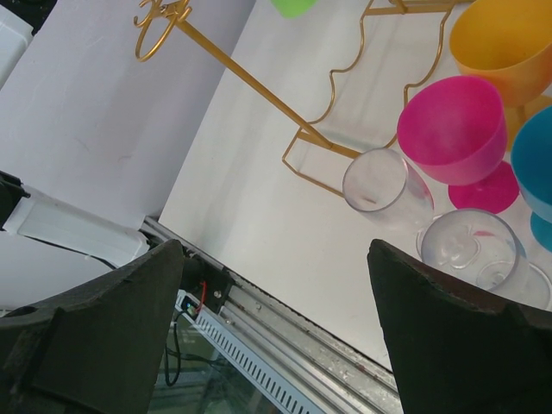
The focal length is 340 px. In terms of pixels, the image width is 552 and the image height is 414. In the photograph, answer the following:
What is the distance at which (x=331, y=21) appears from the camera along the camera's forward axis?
0.67 m

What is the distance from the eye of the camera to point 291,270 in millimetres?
540

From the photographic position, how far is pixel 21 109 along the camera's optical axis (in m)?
0.67

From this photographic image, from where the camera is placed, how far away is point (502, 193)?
1.254 ft

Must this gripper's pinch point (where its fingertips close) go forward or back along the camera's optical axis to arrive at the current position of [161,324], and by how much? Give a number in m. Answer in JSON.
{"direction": "back", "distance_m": 0.030}

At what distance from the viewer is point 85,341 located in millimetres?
73

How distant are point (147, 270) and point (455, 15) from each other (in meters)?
0.58

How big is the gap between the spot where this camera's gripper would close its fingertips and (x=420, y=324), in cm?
7.0

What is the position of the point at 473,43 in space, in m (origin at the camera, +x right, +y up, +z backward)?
(0.182, 0.152, -0.311)

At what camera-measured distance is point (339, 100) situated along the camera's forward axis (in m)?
0.59

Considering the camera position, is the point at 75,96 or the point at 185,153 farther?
the point at 185,153

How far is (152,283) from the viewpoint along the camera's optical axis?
111 mm

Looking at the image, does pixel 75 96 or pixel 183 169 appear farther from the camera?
pixel 183 169

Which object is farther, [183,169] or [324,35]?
[183,169]

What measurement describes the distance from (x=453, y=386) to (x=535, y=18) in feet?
1.10

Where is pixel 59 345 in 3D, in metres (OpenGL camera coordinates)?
(-0.042, -0.027, -0.064)

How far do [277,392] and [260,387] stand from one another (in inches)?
1.19

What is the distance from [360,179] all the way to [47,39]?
2.404ft

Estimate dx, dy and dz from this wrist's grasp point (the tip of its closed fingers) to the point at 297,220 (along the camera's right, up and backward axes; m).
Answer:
(0.034, -0.006, -0.415)

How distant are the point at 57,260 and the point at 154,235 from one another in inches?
8.85

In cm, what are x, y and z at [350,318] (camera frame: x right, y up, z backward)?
(9.7, -15.1, -45.4)

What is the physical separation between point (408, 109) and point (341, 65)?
34.5 cm

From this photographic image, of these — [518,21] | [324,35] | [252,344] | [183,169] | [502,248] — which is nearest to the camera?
[502,248]

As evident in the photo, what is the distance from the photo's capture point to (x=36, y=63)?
668 mm

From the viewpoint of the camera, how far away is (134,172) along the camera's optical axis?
2.805 ft

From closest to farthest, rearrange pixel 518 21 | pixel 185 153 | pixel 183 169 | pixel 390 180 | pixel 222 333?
pixel 390 180 → pixel 518 21 → pixel 222 333 → pixel 183 169 → pixel 185 153

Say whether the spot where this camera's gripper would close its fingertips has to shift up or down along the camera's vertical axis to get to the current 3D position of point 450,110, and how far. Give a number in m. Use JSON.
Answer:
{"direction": "up", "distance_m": 0.107}
